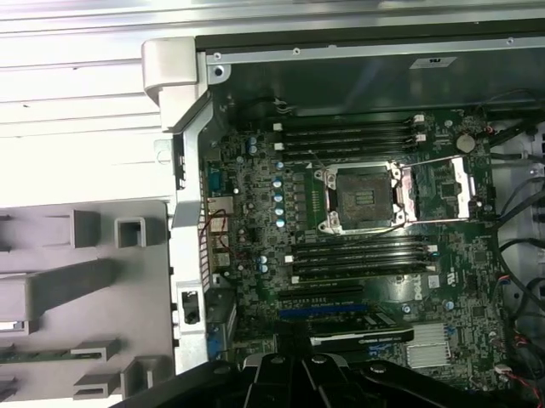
Point x=2, y=255 lies at roughly 14.2 in from the camera.
The distance between the camera and point x=486, y=133 comes out to 14.0 in.
From the lens, point x=135, y=170 is about 14.7 in away.
For point x=211, y=161 versus point x=448, y=76, the deeper object is point x=211, y=161.
The estimated depth of point x=148, y=246 from the camera is 13.2 in.
Point x=102, y=14 has a depth from the camera of 15.0 in.
